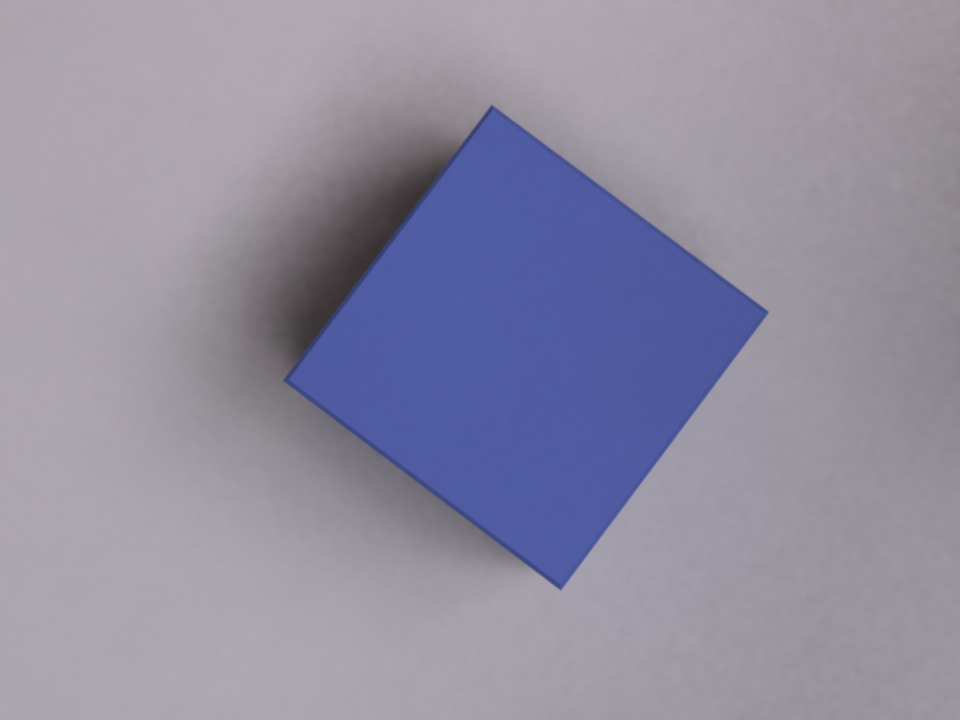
* **distance the surface at [923, 387] to the cube near [526, 347]:** 10 centimeters
* **distance the surface at [569, 552] to the surface at [350, 204]:** 9 centimeters
* **distance the surface at [482, 421] to the surface at [578, 338]:** 2 centimeters
